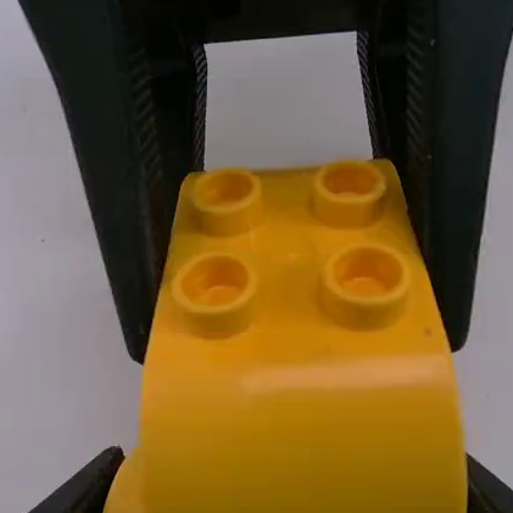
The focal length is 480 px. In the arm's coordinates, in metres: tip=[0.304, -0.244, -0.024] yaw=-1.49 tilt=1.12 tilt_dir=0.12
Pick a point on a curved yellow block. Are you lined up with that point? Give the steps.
Curved yellow block: at (302, 469)
Where the gripper would land if it went straight down: (278, 469)
Error right in the picture ≈ 0.007 m
Error up in the picture ≈ -0.016 m
Picture right, in the arm's axes = (cos(yaw), sin(yaw)) = (cos(-1.49), sin(-1.49)) = (0.081, -0.997)
Picture up, in the arm's axes = (-sin(yaw), cos(yaw)) = (0.997, 0.081)
Move = error right × picture right + error up × picture up = 0.007 × (0.081, -0.997) + (-0.016) × (0.997, 0.081) = (-0.015, -0.008) m
Goal = tip + move = (0.304, -0.244) + (-0.015, -0.008) = (0.289, -0.252) m
Length of the move = √((-0.015)² + (-0.008)²) = 0.017 m
Lined up (within 0.02 m)? 0.017 < 0.02, so yes
